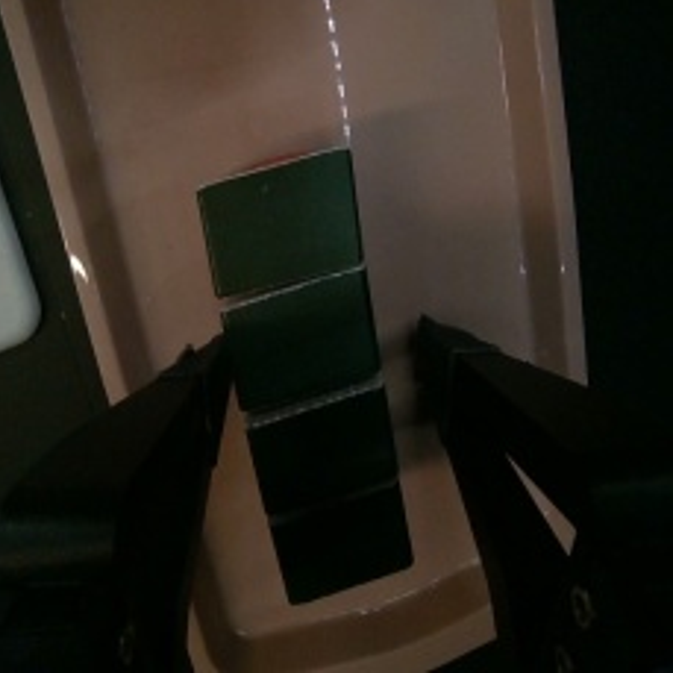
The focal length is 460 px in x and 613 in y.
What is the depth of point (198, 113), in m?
0.142
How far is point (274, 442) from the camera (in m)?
0.123
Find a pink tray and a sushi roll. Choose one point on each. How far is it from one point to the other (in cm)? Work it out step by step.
Pink tray: pixel (183, 69), depth: about 13.9 cm
Sushi roll: pixel (301, 362), depth: about 12.0 cm
Gap in the image plane: about 7.4 cm
Depth gap = 13.9 - 12.0 = 1.9 cm
Straight-line distance = sqrt(gap in the image plane^2 + depth gap^2) = sqrt(7.4^2 + 1.9^2) = 7.6 cm
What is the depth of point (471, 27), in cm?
14.5
